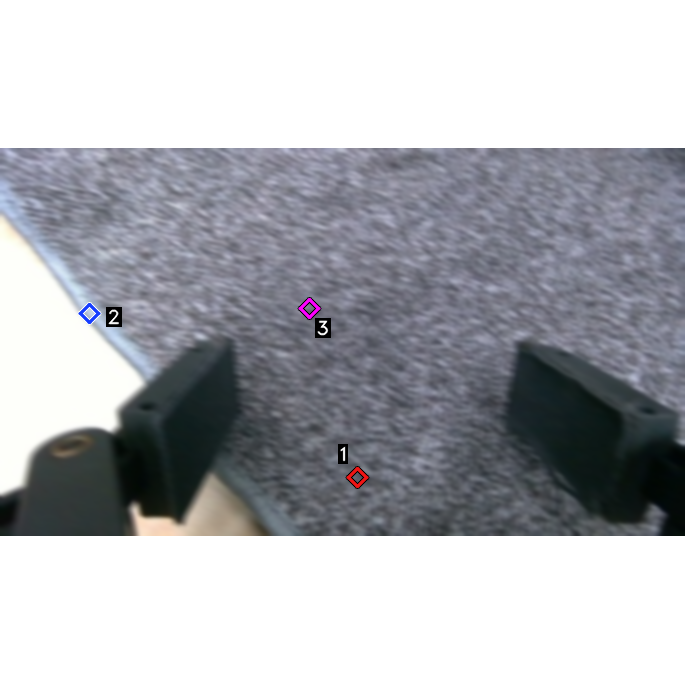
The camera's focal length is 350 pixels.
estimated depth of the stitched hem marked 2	12.2 cm
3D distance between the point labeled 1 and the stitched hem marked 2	10.7 cm
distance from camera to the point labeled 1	10.6 cm
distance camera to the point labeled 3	12.8 cm
